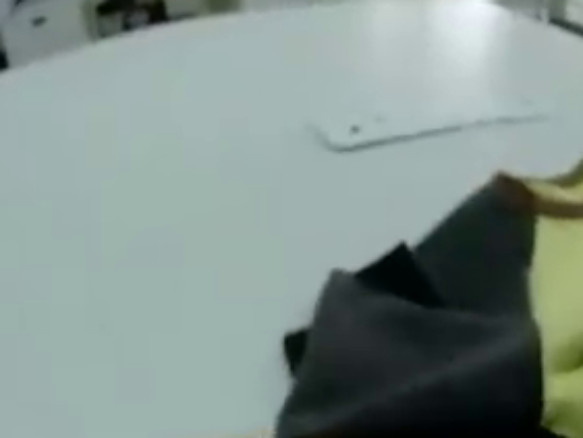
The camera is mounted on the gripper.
1. I'd like the distance from the camera to the garment at (x=563, y=341). Measure in cm. A rough figure will do.
16
2. Could you estimate how far the point at (x=241, y=177) is from the camera? Measure in cm. A rough figure will do.
33
3. Depth reading at the point at (x=341, y=270)? Measure in cm. A rough figure will do.
23
4. How long would a straight line from the point at (x=241, y=177) to the garment at (x=563, y=341) be? Measure in cm. A rough figure will do.
24
5. What's the additional depth of the point at (x=343, y=61) compared with the point at (x=46, y=389)? Measure in cm. A rough figure will do.
35
6. In this photo, does the point at (x=81, y=272) lie less than 20 centimeters from the point the shot was taken from? (yes/no)
No.
7. in the picture how much farther away the point at (x=216, y=297) is than the point at (x=218, y=364)
Measure in cm. A rough figure will do.
3
